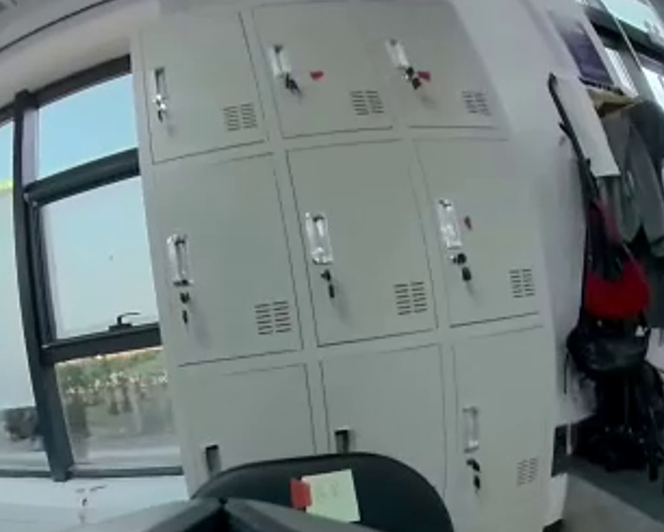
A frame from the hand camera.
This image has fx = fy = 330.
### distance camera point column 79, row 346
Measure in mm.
about 1136 mm

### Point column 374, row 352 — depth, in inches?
about 25.8 in

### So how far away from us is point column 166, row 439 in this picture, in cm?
about 117.6 cm

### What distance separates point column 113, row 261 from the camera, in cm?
about 125.2 cm

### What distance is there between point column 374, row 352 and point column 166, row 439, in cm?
about 112.3 cm

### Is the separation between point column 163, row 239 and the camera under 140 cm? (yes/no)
yes

